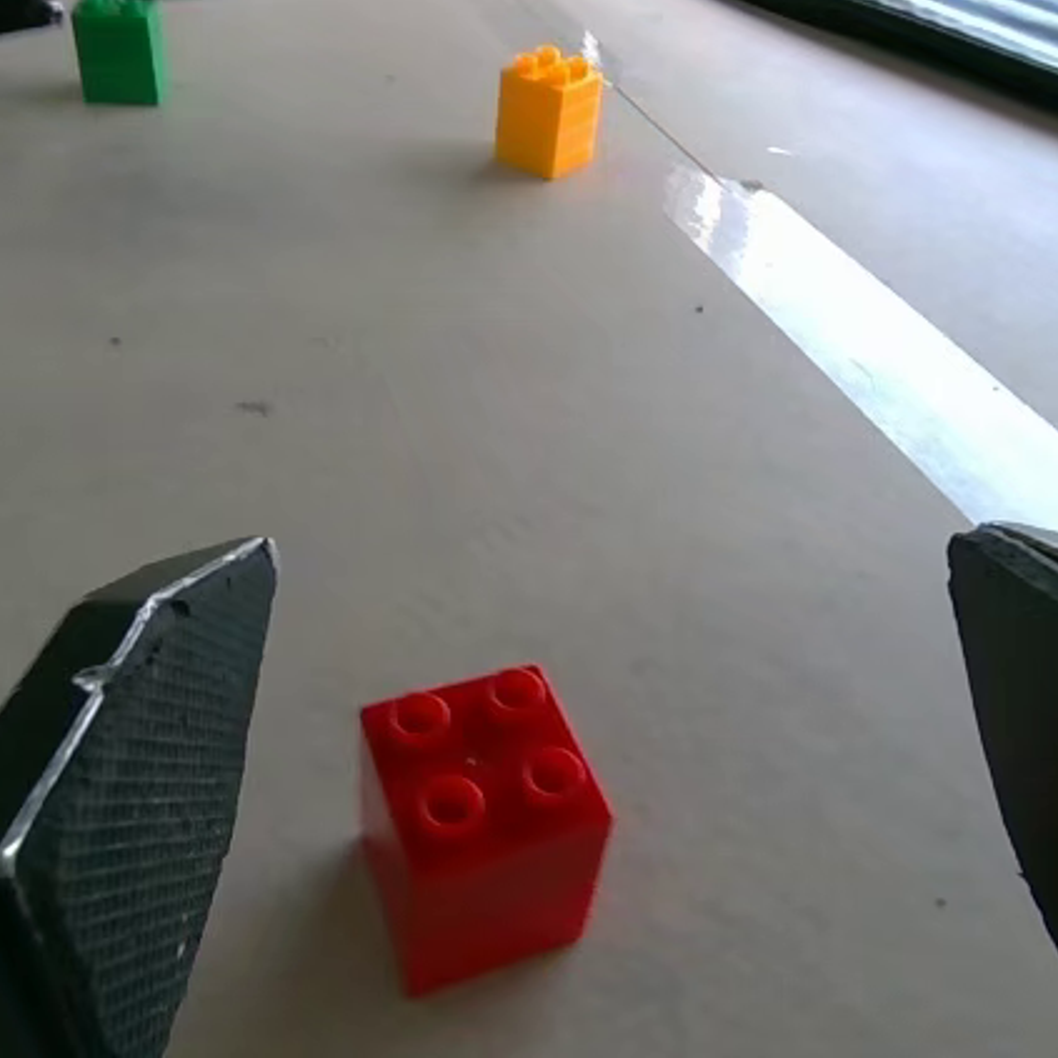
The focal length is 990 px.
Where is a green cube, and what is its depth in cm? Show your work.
Position in the image: (118, 26)
Endpoints: (78, 50), (160, 41)
Apparent span = √((160 − 78)² + (50 − 41)²) = 82 px
Actual span ≈ 3.2 cm
Depth = focal length × actual span ÷ apparent span = 990 × 3.2 ÷ 82 = 38.6 cm
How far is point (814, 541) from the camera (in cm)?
24.5
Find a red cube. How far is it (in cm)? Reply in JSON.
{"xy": [483, 806], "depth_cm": 13.7}
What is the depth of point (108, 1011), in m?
0.064
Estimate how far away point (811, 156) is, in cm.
43.6
